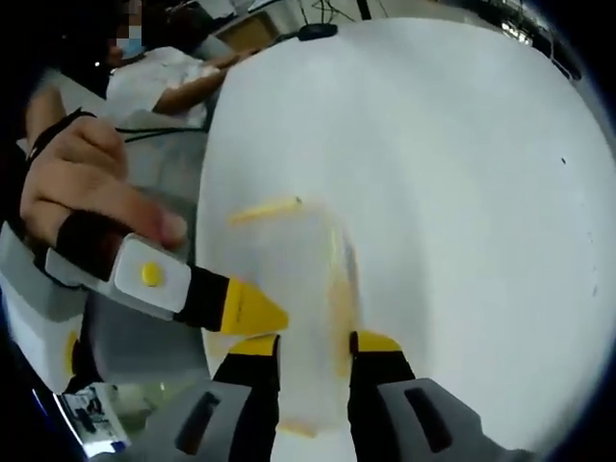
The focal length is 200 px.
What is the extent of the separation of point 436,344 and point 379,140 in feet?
0.731

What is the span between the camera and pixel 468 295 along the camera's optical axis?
0.145 meters

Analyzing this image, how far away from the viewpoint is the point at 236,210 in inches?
9.86

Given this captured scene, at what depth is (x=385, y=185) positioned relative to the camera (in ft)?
0.635

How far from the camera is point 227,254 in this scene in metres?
0.241

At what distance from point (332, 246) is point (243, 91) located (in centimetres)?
36.6

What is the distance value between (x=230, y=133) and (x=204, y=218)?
0.498ft

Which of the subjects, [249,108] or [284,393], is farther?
[249,108]

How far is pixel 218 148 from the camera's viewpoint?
0.974 ft

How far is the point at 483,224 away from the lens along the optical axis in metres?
0.151

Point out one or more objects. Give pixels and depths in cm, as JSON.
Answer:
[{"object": "container", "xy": [289, 279], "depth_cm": 20.7}]

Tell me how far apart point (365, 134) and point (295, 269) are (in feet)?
0.570

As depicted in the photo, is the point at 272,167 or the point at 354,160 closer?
the point at 354,160

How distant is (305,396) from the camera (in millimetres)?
174

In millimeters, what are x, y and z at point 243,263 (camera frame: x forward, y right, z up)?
(230, -79, -30)

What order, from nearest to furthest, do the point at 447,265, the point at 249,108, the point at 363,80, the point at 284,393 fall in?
the point at 447,265, the point at 284,393, the point at 363,80, the point at 249,108

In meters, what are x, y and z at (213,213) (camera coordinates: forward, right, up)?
(0.266, -0.140, 0.035)

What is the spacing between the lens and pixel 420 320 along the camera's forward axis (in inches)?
6.20
